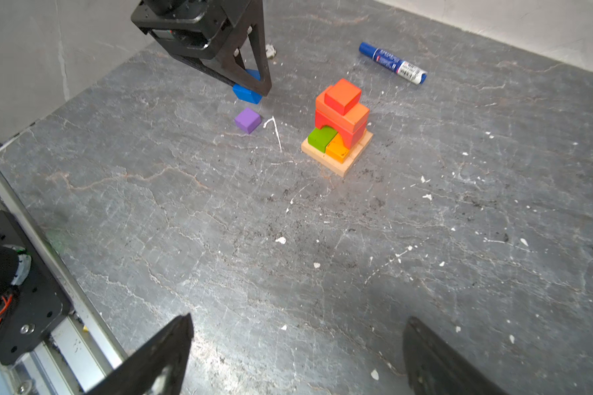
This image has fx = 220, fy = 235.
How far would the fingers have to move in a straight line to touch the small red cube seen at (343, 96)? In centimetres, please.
23.2 cm
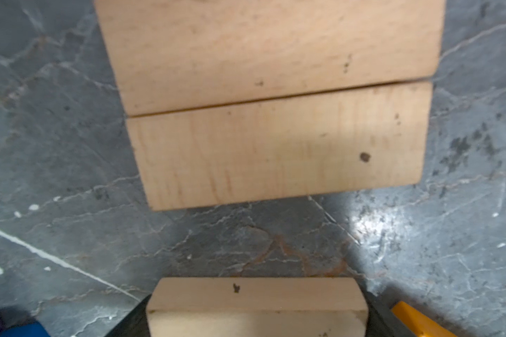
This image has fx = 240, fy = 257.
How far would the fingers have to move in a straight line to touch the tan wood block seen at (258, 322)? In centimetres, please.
1.4 cm
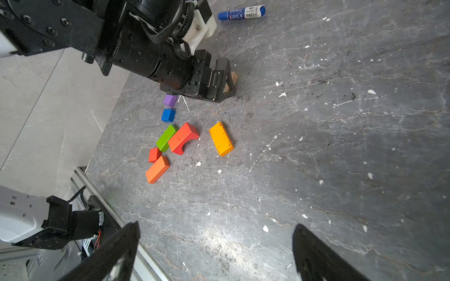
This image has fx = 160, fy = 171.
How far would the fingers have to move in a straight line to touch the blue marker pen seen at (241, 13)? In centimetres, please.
42.5 cm
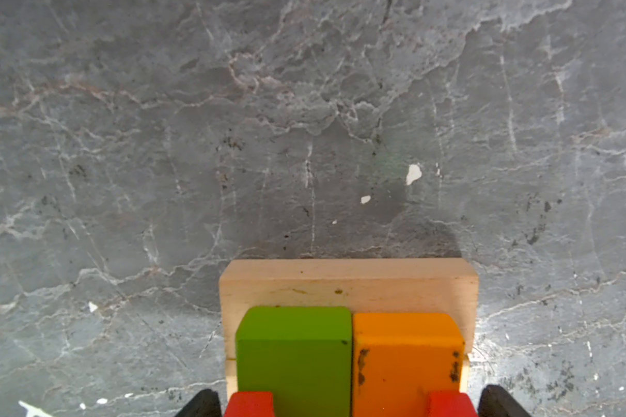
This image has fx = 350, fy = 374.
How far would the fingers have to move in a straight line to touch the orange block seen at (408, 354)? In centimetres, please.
2.4 cm
